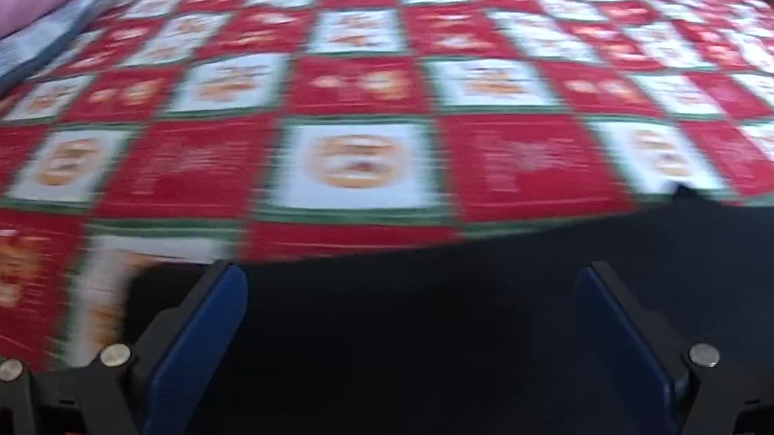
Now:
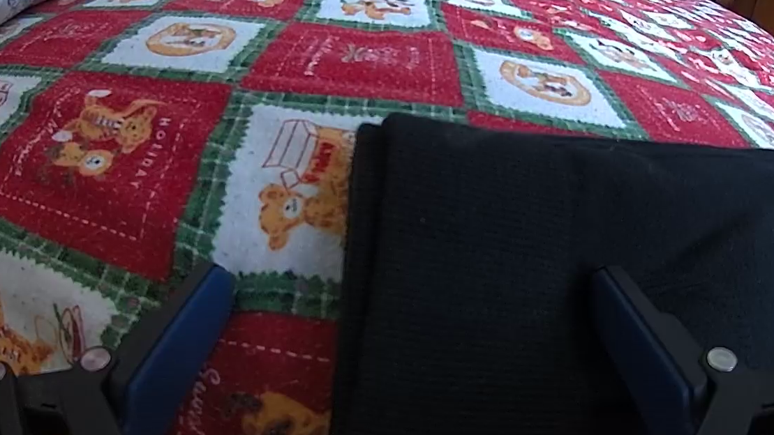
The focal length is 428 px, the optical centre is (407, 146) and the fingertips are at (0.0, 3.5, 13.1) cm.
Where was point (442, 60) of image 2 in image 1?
[250, 157]
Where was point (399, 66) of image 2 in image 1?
[210, 171]
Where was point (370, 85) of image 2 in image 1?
[181, 202]
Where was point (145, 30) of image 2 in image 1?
[40, 154]
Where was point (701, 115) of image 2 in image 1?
[557, 156]
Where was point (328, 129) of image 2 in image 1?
[141, 255]
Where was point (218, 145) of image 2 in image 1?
[73, 275]
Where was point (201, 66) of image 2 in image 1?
[69, 195]
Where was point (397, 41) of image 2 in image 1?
[226, 133]
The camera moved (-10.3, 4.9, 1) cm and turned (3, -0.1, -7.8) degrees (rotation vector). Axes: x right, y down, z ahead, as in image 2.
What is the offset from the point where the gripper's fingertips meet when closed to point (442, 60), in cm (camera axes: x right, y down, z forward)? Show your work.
Match in image 1: (250, 157)
Lens distortion: small
Corrected for the turn = (250, 157) rotated by (-3, 0.1, 7.8) degrees = (249, 158)
Disparity in x = 249 - 442 = -193 px
Pixels from centre = 249 - 407 = -158 px
Depth = (focal length * move right - pixels from centre * move ahead) / disparity = (428 * (-10.3) - (-158) * 1) / (-193) = (-4408.4 - (-158)) / (-193) = -4250.4 / (-193) = 22.0 cm
Right of the camera = (x - centre x) * depth / focal length = (442 - 407) * 22.0 / 428 = 1.8 cm
Down from the camera = (y - centre y) * depth / focal length = (60 - 146) * 22.0 / 428 = -4.4 cm
Offset = (right, down, depth) - fingertips = (1.8, -4.4, 22.0) - (0.0, 3.5, 13.1) = (1.8, -7.9, 8.9) cm
Between the fingers? no
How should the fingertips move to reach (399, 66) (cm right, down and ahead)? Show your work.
Match in image 1: (210, 171)
Lens distortion: too large to triangulate
Depth by eye ≈ 20.3 cm
Right of the camera = (x - centre x) * depth / focal length = (399 - 407) * 20.3 / 428 = -0.4 cm
Down from the camera = (y - centre y) * depth / focal length = (66 - 146) * 20.3 / 428 = -3.8 cm
Offset = (right, down, depth) - fingertips = (-0.4, -3.8, 20.3) - (0.0, 3.5, 13.1) = (-0.4, -7.3, 7.2) cm
Between the fingers? no
